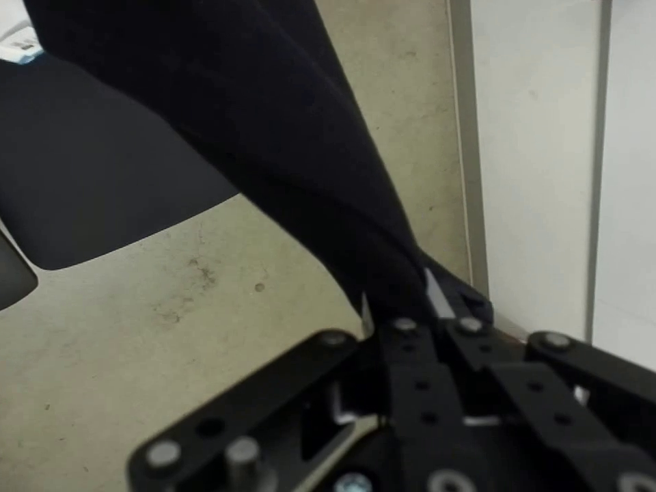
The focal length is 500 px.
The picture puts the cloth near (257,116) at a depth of 12 centimetres.
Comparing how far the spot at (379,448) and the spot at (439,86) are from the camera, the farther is the spot at (439,86).
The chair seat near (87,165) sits 91 centimetres from the camera.
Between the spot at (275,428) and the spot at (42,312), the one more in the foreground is the spot at (275,428).
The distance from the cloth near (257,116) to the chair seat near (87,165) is 91 centimetres.
